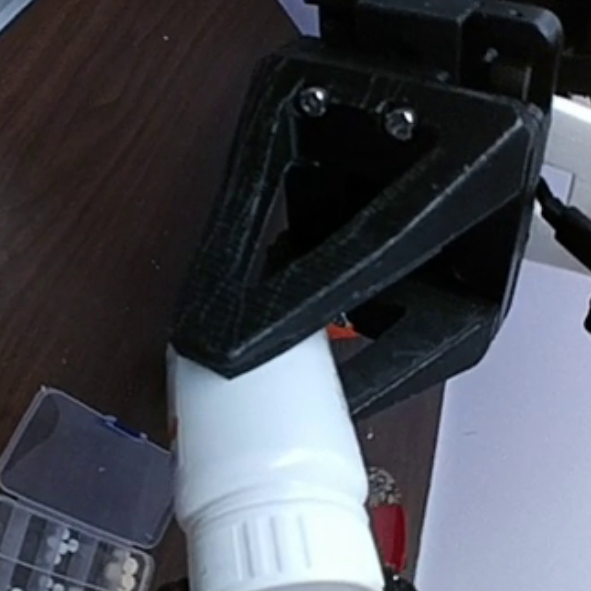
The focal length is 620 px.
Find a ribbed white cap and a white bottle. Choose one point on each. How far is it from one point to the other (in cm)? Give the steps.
Ribbed white cap: at (286, 573), depth ≈ 7.7 cm
White bottle: at (273, 482), depth ≈ 8.7 cm
Gap across the image ≈ 1.0 cm
Depth gap = 8.7 - 7.7 = 1.0 cm
Distance = sqrt(gap across the image^2 + depth gap^2) = sqrt(1.0^2 + 1.0^2) = 1.4 cm
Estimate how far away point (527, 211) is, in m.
0.136
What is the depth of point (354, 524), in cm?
8.7
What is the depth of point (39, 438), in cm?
34.3
